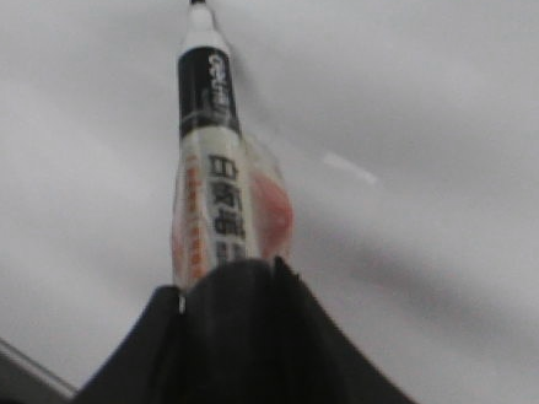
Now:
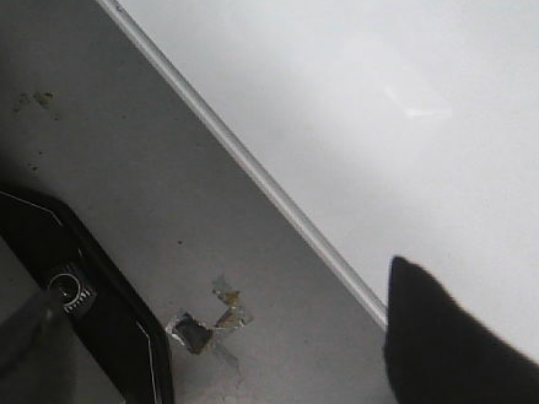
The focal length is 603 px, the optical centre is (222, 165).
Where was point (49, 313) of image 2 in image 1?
on the gripper
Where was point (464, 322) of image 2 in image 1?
on the gripper
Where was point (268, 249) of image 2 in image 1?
hidden
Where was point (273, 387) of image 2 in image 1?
out of view
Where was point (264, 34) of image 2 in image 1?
[56, 293]
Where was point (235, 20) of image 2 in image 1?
[22, 281]
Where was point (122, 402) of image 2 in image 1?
out of view
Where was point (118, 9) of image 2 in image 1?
out of view
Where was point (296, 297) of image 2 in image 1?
out of view
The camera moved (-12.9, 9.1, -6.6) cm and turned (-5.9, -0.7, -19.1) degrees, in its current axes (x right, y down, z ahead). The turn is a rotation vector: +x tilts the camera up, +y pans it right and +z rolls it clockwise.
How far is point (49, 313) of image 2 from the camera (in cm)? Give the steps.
In image 1: it moves with the camera, so can't triangulate
Depth ≈ 10.0 cm
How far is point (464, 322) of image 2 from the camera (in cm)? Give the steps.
In image 1: it moves with the camera, so can't triangulate
Depth ≈ 9.3 cm
